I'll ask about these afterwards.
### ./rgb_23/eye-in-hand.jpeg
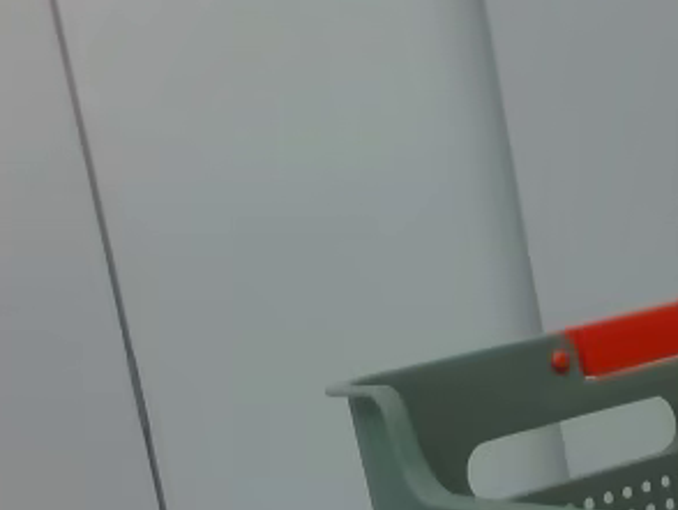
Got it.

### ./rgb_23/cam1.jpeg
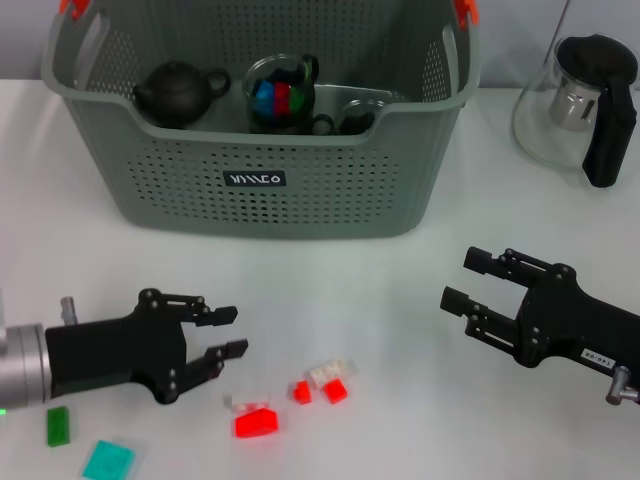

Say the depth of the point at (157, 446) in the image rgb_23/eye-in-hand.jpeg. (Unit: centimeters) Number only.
86.3
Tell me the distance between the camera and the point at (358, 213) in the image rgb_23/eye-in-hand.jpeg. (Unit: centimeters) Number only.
91.5
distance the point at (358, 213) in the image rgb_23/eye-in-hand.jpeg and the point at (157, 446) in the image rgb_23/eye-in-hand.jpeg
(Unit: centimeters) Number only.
19.9
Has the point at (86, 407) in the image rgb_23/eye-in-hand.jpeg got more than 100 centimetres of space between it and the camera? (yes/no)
no
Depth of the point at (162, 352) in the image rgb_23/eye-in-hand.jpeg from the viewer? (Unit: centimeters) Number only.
86.6
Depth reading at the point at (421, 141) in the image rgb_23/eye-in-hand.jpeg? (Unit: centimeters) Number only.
93.2
